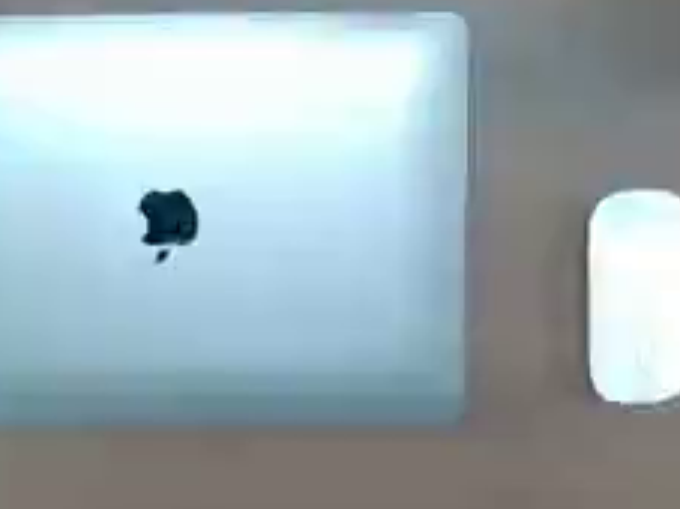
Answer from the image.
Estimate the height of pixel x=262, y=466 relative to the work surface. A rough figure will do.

Around 0 inches.

